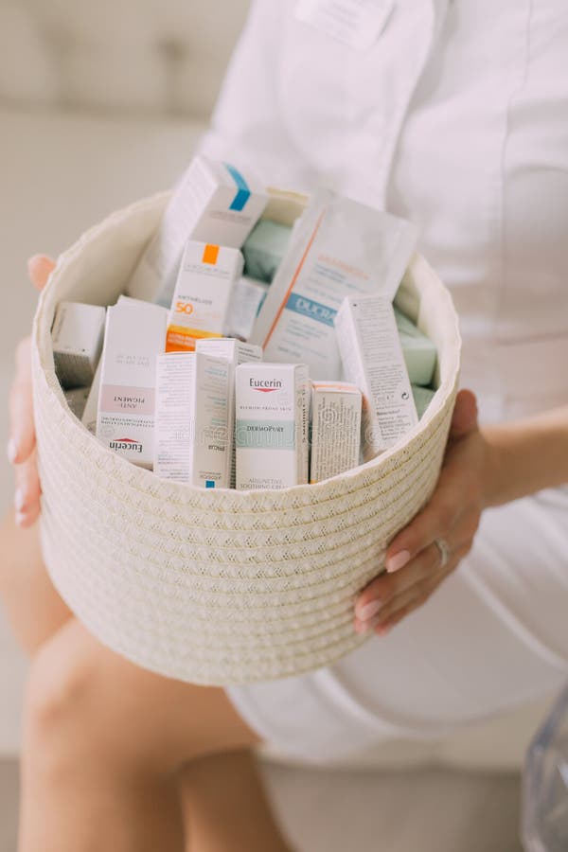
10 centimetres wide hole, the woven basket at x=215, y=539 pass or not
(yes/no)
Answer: no
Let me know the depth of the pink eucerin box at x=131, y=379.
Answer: 75.8 centimetres
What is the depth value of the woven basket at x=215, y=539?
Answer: 69.6 centimetres
